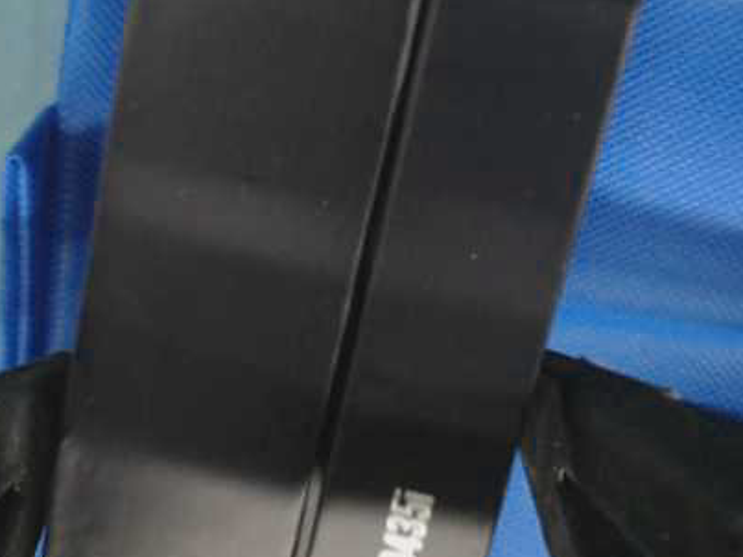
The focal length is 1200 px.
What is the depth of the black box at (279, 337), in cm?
13.5
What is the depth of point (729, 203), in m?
0.209
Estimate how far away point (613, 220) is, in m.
0.212
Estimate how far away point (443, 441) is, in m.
0.134
